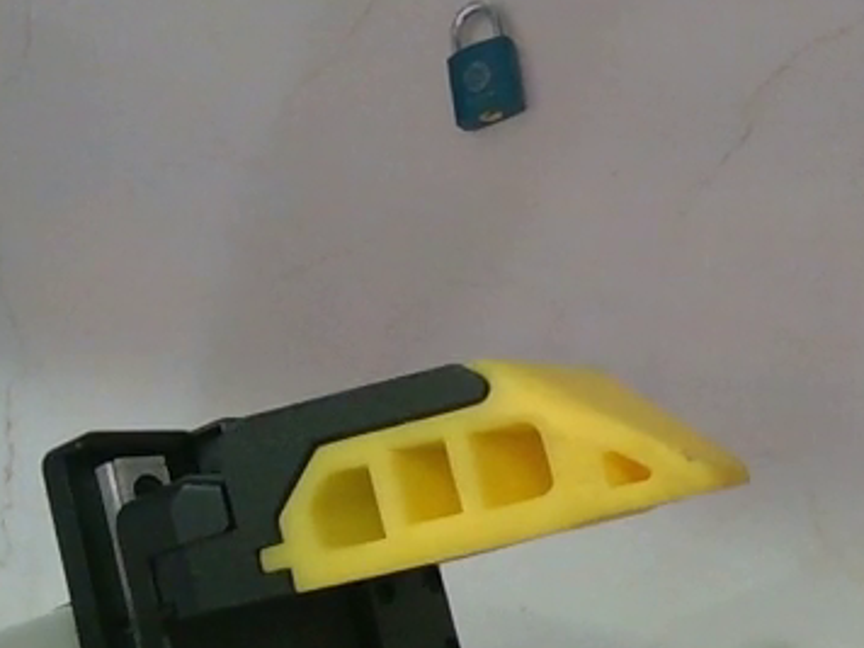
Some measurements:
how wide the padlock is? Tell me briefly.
1.0 in
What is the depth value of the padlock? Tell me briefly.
Roughly 12.6 in.
